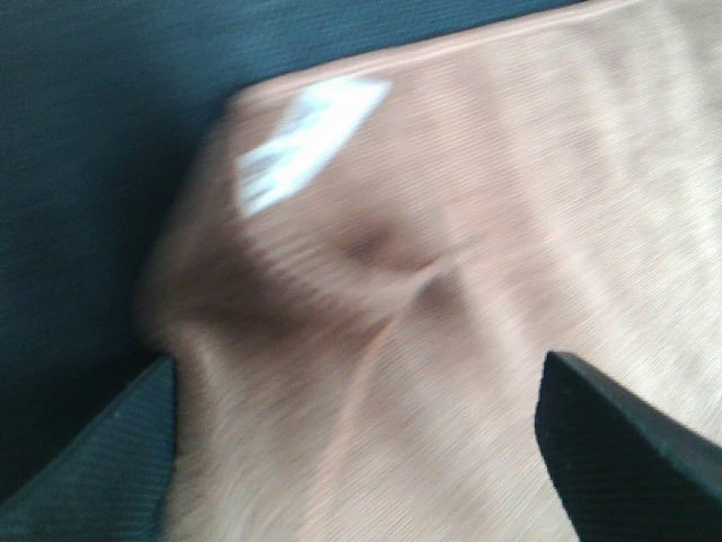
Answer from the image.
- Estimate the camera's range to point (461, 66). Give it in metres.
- 0.156 m
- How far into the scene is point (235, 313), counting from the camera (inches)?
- 5.1 in
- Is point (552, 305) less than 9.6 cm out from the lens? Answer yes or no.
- no
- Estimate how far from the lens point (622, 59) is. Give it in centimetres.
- 18.4 cm
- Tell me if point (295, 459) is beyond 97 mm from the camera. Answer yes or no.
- yes
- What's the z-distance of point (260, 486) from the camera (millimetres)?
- 132 mm
